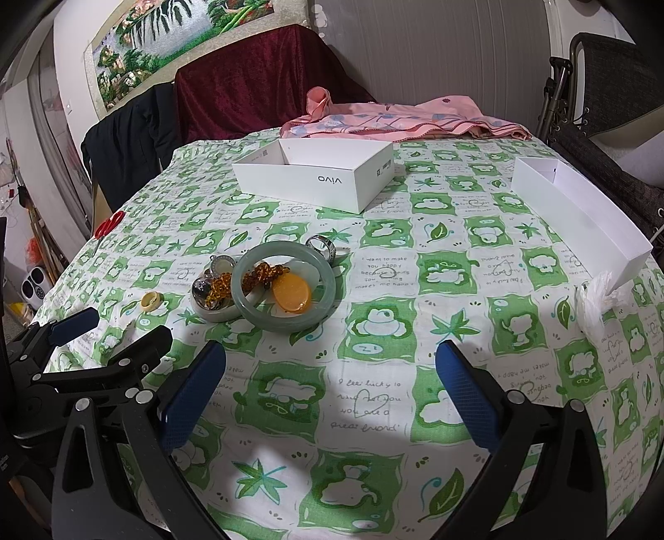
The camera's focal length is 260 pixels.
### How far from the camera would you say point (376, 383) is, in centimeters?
Depth: 12.6cm.

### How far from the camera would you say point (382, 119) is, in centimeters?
Depth: 42.7cm.

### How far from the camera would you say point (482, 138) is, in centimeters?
Depth: 37.9cm.

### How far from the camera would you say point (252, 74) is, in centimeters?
Depth: 47.7cm.

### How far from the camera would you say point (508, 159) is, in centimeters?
Depth: 29.6cm.

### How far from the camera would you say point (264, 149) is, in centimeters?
Depth: 33.1cm.

